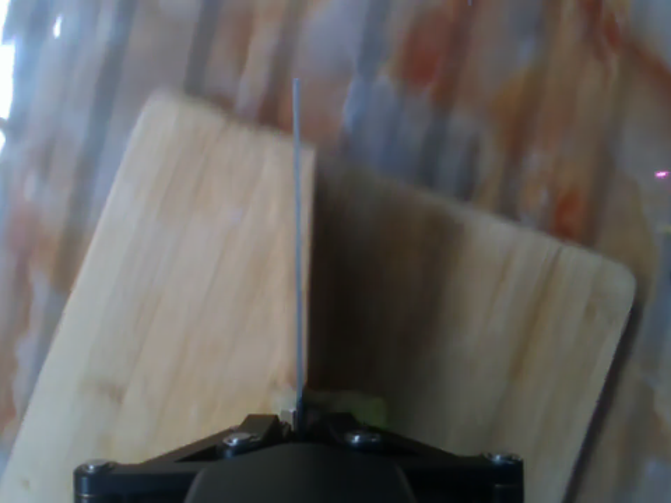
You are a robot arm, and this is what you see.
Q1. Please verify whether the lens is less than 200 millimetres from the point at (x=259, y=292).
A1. no

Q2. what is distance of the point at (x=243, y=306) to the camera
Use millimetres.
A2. about 282 millimetres

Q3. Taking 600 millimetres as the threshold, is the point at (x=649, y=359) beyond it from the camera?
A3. no

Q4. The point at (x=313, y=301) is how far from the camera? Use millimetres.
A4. about 284 millimetres

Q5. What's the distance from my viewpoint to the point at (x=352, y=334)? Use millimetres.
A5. about 284 millimetres

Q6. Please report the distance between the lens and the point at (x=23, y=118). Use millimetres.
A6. about 299 millimetres

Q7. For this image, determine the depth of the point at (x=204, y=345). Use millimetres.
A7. about 282 millimetres

